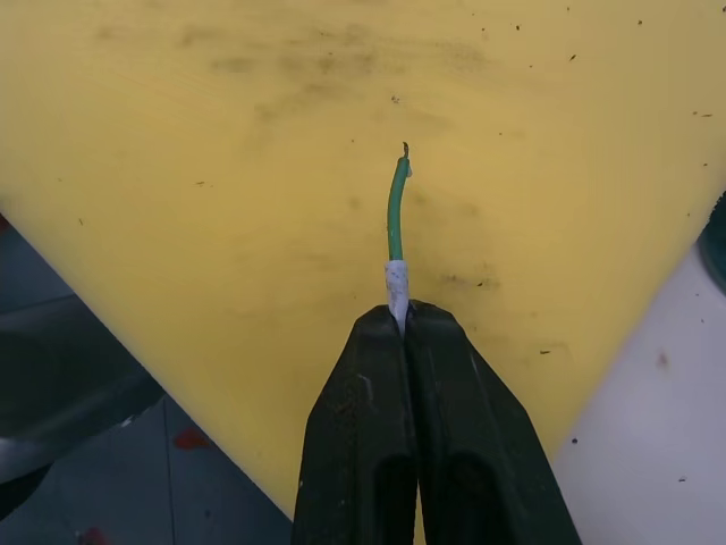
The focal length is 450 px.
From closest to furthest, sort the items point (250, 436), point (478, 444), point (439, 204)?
point (478, 444), point (250, 436), point (439, 204)

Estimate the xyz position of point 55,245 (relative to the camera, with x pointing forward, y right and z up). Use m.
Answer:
(0.116, -0.083, 0.006)

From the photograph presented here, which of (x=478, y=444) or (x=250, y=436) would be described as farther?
(x=250, y=436)

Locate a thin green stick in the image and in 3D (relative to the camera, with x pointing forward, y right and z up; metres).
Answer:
[394,209], at (0.114, 0.008, 0.015)

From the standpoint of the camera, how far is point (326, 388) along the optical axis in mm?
72

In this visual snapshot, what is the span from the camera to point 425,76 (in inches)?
5.59

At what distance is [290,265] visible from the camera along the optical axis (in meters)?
0.119

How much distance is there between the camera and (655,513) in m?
0.127

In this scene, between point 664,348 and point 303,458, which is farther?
point 664,348

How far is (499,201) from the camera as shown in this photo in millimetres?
130

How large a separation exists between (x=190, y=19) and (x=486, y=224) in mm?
114

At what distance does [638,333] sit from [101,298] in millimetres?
157

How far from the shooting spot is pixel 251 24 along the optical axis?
14.1cm

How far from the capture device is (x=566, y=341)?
0.395 feet

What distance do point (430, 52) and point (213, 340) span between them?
11.3 cm

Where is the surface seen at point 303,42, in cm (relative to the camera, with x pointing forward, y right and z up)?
(14.1, -2.0, 7.3)

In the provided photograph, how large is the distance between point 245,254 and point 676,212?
133mm

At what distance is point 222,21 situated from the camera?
0.462 ft
